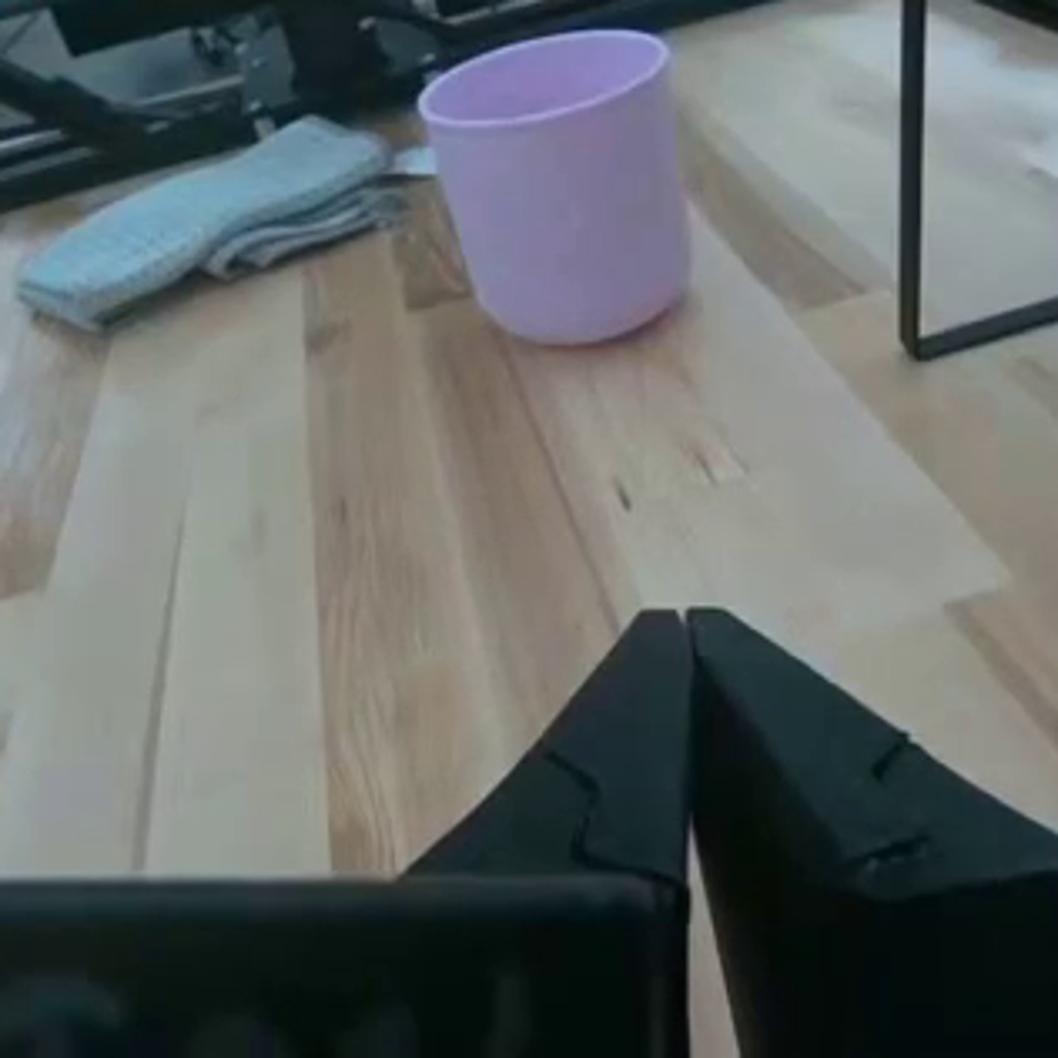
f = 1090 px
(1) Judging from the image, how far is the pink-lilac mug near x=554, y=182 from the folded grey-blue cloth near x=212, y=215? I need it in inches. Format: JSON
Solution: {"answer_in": 9.3}
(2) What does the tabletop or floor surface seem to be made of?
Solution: It seems to be made of wood.
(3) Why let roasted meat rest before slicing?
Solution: Resting helps the meat hold on to its juices when it is cut.
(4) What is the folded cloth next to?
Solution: The folded cloth is next to a light purple cup-like container.
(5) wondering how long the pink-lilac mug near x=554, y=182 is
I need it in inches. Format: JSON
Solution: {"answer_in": 4.5}
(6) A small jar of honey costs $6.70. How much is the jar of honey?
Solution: It costs $6.70.
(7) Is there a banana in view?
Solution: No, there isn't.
